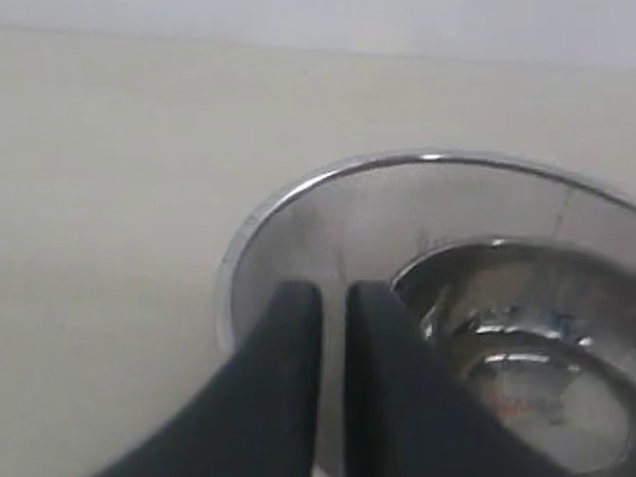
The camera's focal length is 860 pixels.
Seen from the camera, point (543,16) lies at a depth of 26.7 in.
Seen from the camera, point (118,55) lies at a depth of 25.5 in.
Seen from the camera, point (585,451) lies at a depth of 12.6 in.
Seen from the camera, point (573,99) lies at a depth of 26.2 in.
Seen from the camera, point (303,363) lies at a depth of 3.7 in.
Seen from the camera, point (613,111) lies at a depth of 25.7 in.
